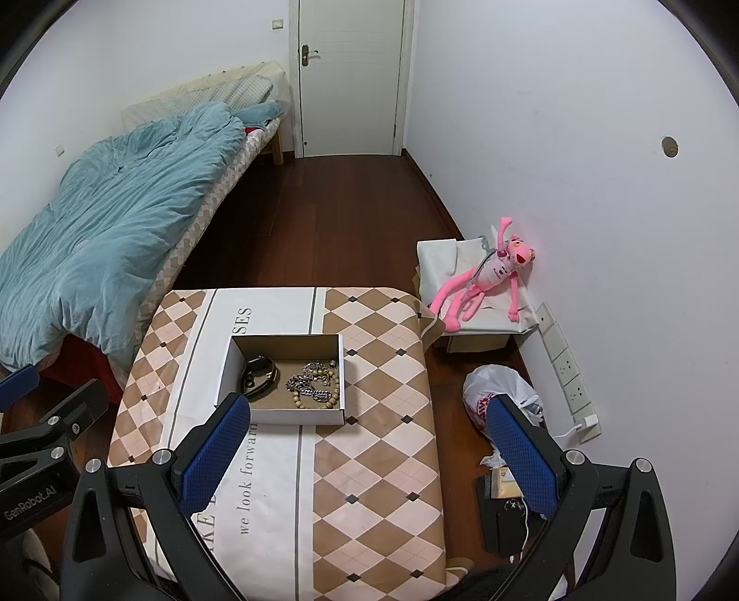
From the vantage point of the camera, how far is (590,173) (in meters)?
0.484

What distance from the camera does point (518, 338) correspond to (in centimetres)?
93.7

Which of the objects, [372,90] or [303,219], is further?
[372,90]

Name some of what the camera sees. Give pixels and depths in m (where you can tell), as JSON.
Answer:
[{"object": "watch", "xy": [259, 370], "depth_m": 0.454}, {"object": "white plastic bag", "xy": [499, 389]}, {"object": "pink plush", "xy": [485, 278], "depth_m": 0.902}, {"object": "box", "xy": [296, 416], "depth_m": 0.367}]

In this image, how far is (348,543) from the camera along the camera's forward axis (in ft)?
0.960

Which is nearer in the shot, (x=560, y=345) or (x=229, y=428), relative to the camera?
(x=229, y=428)

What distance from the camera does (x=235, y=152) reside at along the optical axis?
3.538 feet

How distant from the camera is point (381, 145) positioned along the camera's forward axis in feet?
7.264

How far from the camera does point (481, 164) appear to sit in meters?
1.052

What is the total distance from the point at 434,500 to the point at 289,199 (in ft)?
5.862

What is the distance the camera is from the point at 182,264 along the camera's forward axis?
2.327 feet

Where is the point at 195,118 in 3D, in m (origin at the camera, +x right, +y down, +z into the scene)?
(-1.089, -1.241, 1.234)

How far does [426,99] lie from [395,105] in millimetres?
518

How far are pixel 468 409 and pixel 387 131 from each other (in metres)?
2.284

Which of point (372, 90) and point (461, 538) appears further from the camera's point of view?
point (372, 90)

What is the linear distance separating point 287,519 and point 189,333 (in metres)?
0.398

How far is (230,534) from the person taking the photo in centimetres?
27.9

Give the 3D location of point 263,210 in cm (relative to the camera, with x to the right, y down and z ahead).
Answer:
(-64.5, -64.5, 160.3)
